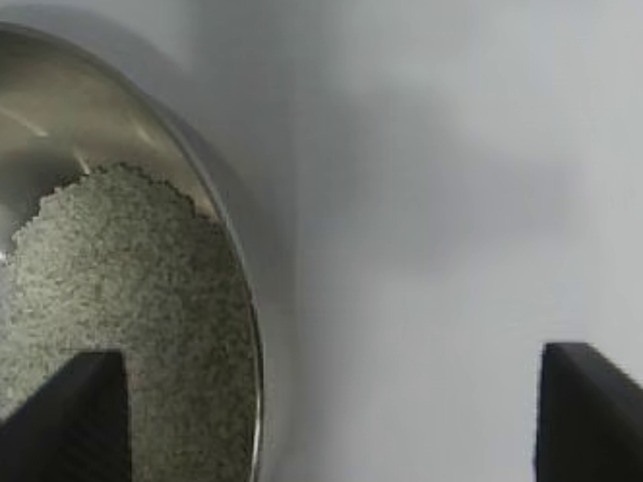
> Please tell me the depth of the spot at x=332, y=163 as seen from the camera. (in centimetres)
32.7 centimetres
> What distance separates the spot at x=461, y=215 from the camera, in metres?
0.313 metres
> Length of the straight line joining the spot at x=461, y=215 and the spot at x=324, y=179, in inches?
1.9 inches
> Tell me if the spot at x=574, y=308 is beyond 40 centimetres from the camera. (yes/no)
No
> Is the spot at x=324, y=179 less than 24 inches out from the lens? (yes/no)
Yes
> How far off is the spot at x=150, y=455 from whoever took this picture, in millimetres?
337 millimetres
